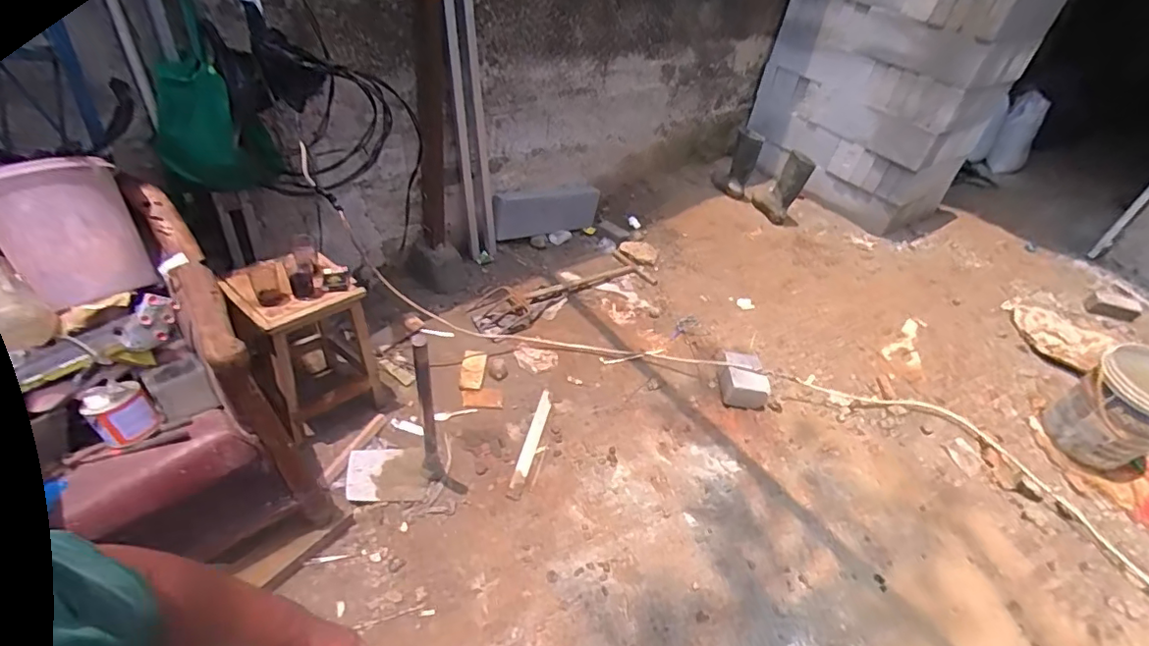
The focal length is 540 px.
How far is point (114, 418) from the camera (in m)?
1.016
